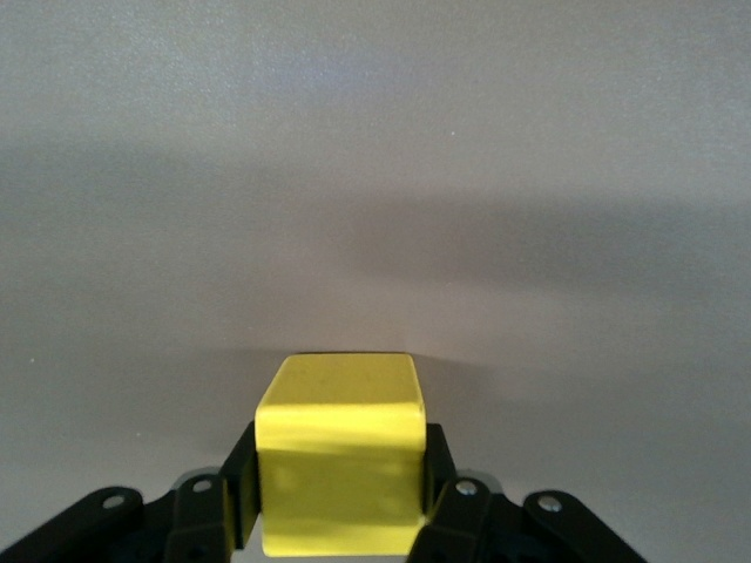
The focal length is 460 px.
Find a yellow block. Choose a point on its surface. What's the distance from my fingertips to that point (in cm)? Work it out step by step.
Where the fingertips would meet: at (348, 448), depth ≈ 16.4 cm
Yellow block: at (340, 416), depth ≈ 13.7 cm
Ahead = object depth - fingertip depth = 13.7 - 16.4 = -2.7 cm
Right of the fingertips ≈ -0.1 cm
Down from the fingertips ≈ -1.9 cm
Distance = √(ahead² + right² + down²) = √((-2.7)² + (-0.1)² + (-1.9)²) = 3.3 cm
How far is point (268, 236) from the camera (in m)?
0.17
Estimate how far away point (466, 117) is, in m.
0.15
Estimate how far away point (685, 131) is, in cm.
14.8
